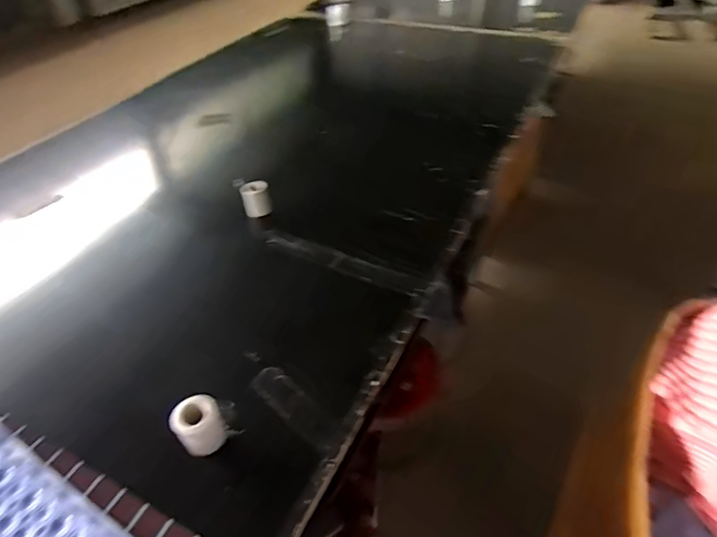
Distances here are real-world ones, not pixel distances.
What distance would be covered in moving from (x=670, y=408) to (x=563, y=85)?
77.27 inches

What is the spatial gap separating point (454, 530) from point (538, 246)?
1.821 meters

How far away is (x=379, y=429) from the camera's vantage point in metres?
1.276

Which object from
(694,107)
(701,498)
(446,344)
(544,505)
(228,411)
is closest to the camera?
(228,411)

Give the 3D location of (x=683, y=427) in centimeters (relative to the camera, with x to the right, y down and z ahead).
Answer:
(57.8, 28.4, 82.1)

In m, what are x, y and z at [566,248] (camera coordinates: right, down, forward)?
(1.151, -0.108, 2.544)

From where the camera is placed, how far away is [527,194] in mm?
2510

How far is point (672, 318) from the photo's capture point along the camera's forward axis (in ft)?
3.359

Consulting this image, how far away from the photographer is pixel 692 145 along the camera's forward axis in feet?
7.622

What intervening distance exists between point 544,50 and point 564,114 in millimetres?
545

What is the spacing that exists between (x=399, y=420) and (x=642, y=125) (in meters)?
2.007

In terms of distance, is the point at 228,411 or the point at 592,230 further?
the point at 592,230

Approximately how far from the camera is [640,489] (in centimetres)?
74.9

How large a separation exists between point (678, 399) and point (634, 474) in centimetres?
18.1

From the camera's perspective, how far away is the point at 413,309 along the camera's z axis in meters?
0.772

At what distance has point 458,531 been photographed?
1.089 meters

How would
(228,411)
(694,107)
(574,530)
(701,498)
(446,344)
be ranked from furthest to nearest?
1. (694,107)
2. (446,344)
3. (574,530)
4. (701,498)
5. (228,411)

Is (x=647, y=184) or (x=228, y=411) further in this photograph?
(x=647, y=184)

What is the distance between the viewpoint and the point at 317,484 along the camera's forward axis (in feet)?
1.865

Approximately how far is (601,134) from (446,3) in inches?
40.24

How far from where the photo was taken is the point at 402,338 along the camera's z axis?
2.410ft

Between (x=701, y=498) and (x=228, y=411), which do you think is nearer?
(x=228, y=411)

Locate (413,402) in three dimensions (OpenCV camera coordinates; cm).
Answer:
(15.9, 39.6, 133.8)
